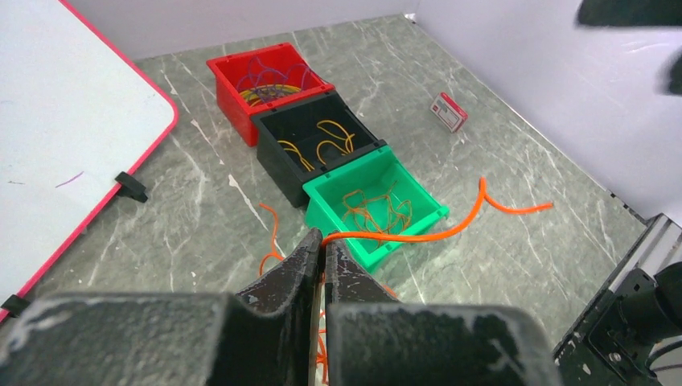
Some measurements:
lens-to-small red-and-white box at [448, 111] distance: 64.0 centimeters
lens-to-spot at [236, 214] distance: 44.6 centimeters
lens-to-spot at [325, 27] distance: 74.6 centimeters
